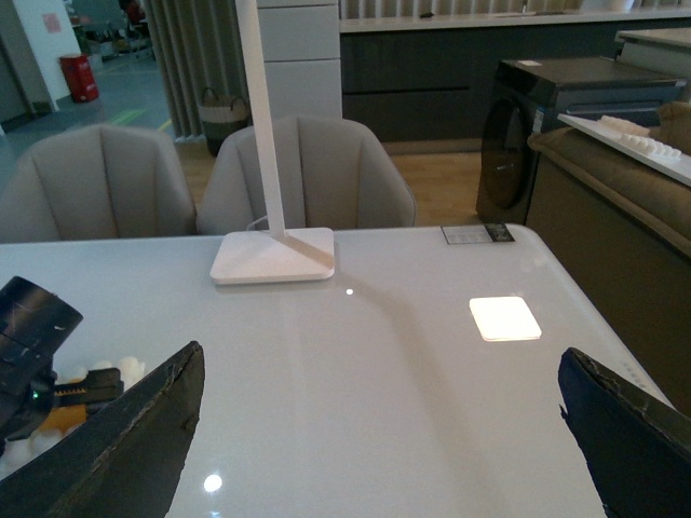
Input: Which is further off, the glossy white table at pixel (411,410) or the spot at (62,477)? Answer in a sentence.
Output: Of the glossy white table at pixel (411,410) and the spot at (62,477), the more distant from the viewpoint is the glossy white table at pixel (411,410).
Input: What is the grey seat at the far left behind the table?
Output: Chair
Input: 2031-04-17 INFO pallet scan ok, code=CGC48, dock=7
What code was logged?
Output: The logged code was CGC48.
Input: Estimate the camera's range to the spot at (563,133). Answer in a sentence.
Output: From where the picture was taken, the spot at (563,133) is about 162.6 cm away.
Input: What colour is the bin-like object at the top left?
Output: Red
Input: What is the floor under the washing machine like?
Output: Light wood-look flooring
